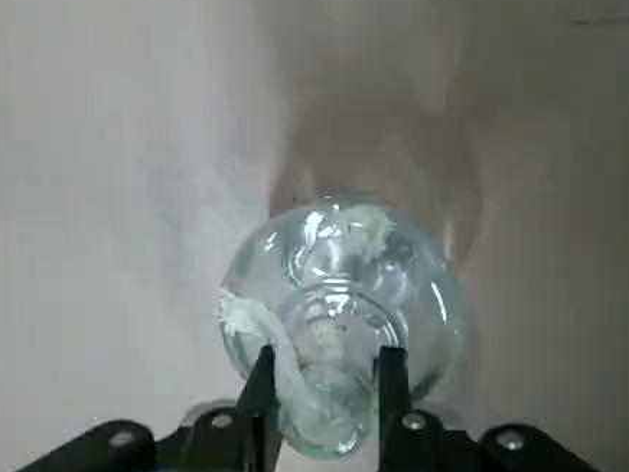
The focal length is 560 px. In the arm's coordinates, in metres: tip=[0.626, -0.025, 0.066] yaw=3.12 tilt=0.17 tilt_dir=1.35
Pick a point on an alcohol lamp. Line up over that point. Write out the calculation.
Alcohol lamp: pixel (335, 305)
Going straight down, the gripper lands at: (335, 375)
Offset right in the picture ≈ 0.000 m
Offset up in the picture ≈ 0.014 m
Picture right, in the arm's axes = (cos(yaw), sin(yaw)) = (cos(3.12), sin(3.12)) = (-1.000, 0.022)
Picture up, in the arm's axes = (-sin(yaw), cos(yaw)) = (-0.022, -1.000)
Move = offset right * picture right + offset up * picture up = 0.000 * (-1.000, 0.022) + 0.014 * (-0.022, -1.000) = (0.000, -0.014) m
Goal = tip + move = (0.626, -0.025) + (0.000, -0.014) = (0.626, -0.039) m
Distance to move = sqrt(0.000^2 + (-0.014)^2) = 0.014 m
Lined up already (within 0.02 m)? 0.014 < 0.02, so yes
